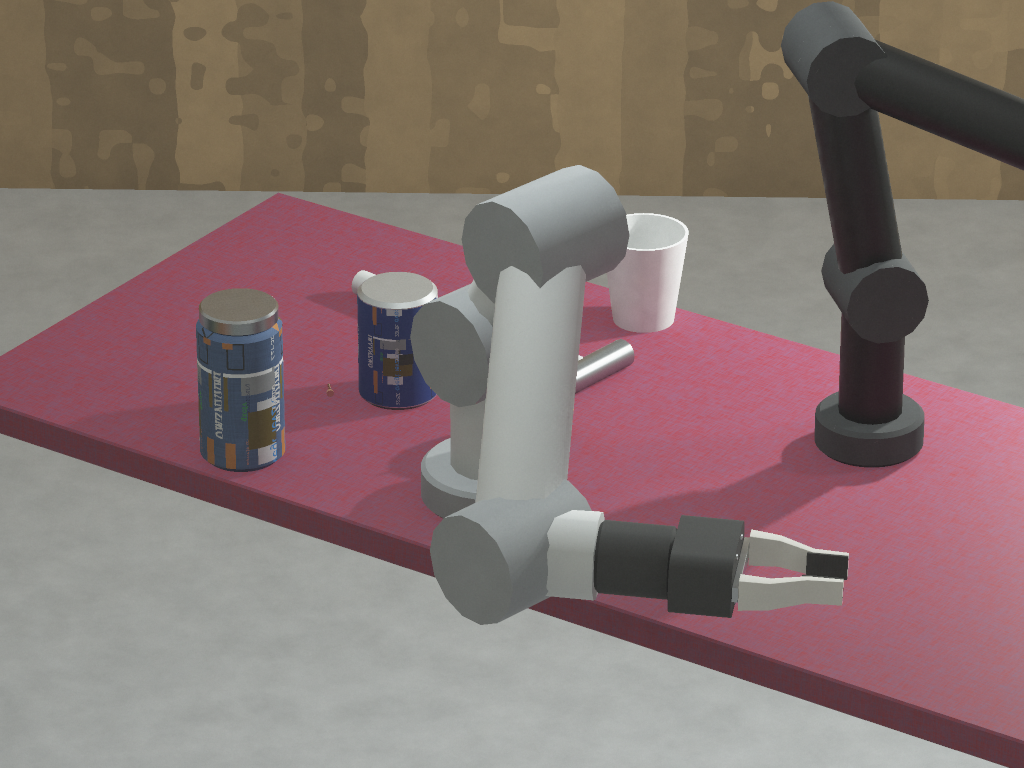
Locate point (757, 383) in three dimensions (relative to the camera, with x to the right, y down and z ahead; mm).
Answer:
(229, 0, 4492)

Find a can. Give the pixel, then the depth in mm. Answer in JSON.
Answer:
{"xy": [391, 340], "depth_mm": 4407}

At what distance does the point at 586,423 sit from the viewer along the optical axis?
174.01 inches

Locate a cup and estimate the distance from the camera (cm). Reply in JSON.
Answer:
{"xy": [648, 273], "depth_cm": 454.8}

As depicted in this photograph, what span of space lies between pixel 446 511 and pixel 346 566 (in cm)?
169.5

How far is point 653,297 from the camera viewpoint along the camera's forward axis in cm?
456.5

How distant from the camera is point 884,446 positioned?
4330 mm

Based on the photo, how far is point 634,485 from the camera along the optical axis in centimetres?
431.3

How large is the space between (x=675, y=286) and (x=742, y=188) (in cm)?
232.7

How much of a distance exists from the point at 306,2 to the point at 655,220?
2.25 metres

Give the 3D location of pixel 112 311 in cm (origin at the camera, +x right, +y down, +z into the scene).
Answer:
(-38.4, -7.0, 462.8)

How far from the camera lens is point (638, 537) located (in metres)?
4.00

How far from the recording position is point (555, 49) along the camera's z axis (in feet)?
22.30

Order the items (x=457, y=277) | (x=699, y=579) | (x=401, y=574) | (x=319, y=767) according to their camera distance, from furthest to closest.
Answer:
(x=401, y=574), (x=319, y=767), (x=457, y=277), (x=699, y=579)

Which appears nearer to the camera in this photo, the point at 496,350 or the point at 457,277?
the point at 496,350

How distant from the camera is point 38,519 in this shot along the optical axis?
6.04 meters

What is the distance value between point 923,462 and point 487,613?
0.54m

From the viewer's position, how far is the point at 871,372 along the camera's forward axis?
14.167 ft

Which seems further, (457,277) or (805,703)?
(805,703)
